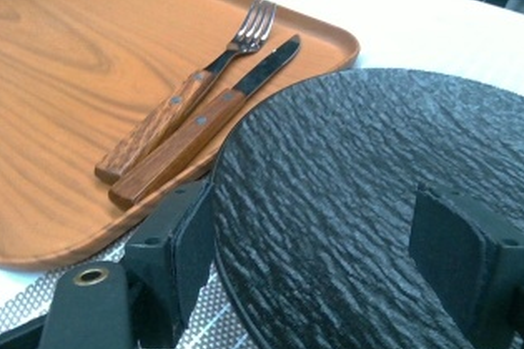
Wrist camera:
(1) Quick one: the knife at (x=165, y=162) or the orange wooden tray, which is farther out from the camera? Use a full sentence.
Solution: Comparing how far the orange wooden tray and the knife at (x=165, y=162) are from the camera, the farther is the orange wooden tray.
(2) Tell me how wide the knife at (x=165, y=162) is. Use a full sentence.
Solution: Measured across, the knife at (x=165, y=162) comes to 1.4 centimetres.
